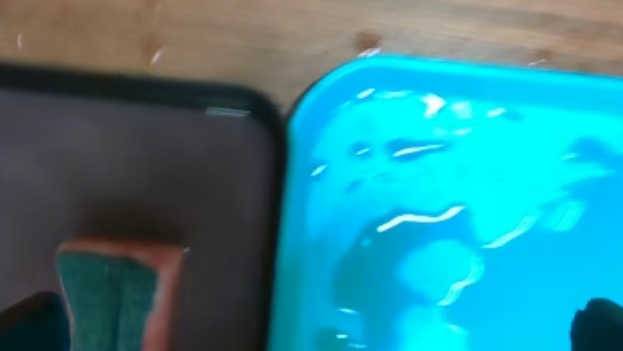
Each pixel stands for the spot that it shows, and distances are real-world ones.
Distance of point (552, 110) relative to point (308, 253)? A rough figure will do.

They're about 143mm apart.

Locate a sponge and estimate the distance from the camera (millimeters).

(119, 306), 231mm

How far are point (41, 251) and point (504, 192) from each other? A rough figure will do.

Roughly 229mm.

